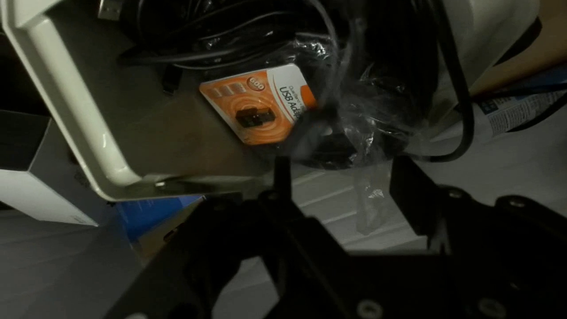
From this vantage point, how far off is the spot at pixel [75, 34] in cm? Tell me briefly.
16.3 centimetres or so.
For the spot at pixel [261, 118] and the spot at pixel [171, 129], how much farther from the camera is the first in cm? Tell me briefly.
Estimated 6.0 centimetres.
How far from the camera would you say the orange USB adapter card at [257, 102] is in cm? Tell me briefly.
Roughly 25.8 centimetres.
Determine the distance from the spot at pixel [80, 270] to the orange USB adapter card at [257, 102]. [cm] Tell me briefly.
Around 30.0 centimetres, point to point.
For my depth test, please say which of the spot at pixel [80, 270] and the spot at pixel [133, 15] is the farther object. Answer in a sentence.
The spot at pixel [80, 270] sits farther back.
